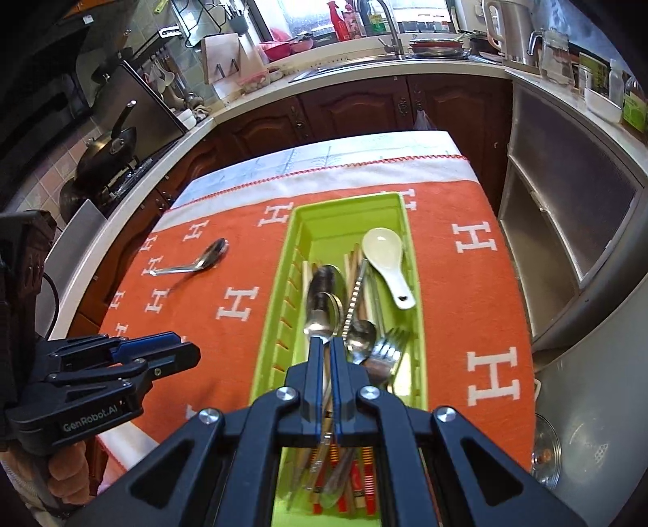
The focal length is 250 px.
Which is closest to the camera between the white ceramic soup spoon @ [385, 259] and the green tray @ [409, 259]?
green tray
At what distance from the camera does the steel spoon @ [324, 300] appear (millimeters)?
202
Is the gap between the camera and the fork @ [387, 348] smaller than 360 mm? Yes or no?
Yes.
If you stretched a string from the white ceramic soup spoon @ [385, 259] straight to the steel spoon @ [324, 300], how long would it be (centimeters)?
7.5
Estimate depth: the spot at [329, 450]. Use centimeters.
15.2
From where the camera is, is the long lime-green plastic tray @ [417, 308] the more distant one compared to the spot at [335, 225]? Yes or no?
No.
